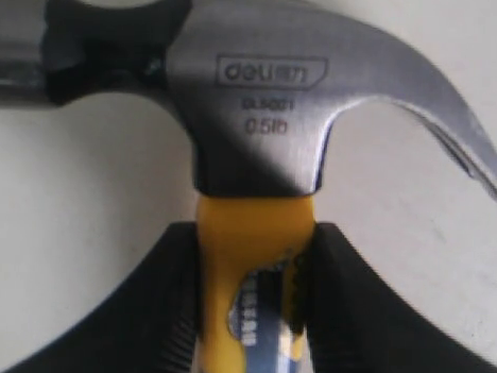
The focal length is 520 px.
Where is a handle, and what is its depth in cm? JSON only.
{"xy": [254, 240], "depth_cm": 9.7}
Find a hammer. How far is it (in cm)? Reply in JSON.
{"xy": [256, 72], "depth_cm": 8.6}
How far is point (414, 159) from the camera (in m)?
0.134
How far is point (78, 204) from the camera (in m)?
0.137
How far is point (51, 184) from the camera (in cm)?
13.6
